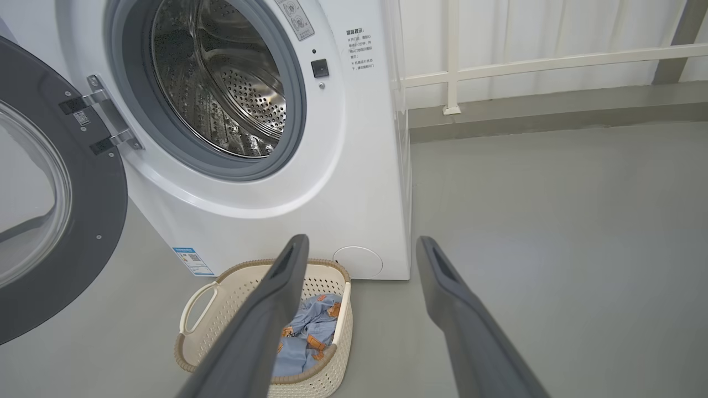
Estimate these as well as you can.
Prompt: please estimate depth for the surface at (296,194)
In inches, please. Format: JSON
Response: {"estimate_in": 19.6}

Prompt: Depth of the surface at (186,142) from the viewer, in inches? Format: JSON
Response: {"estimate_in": 19.9}

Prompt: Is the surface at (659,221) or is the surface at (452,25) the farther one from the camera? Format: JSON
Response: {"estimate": "surface at (452,25)"}

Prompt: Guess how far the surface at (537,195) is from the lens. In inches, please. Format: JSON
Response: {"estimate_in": 28.6}

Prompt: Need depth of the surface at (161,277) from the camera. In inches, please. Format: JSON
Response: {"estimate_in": 29.8}

